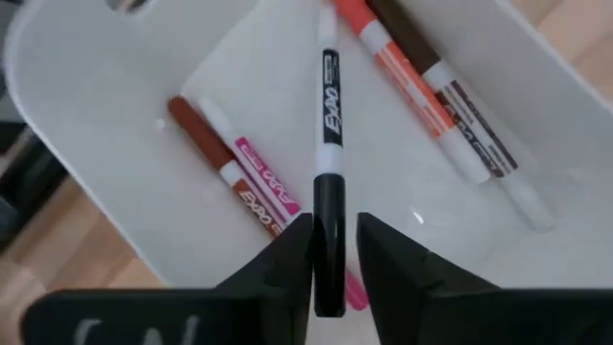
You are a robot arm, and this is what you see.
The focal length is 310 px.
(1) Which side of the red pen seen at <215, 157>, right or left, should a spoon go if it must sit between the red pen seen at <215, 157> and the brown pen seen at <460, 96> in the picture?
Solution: right
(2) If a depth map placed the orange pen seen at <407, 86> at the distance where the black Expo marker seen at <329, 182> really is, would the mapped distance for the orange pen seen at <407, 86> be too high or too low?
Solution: too low
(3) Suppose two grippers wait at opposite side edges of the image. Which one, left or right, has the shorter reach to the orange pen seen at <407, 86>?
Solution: right
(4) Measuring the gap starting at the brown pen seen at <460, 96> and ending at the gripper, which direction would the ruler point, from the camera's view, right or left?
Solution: left
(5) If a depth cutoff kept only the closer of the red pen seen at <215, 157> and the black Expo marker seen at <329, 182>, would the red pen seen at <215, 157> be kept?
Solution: no
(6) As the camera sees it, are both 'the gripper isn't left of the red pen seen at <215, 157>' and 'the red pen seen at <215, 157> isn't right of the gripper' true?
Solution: yes
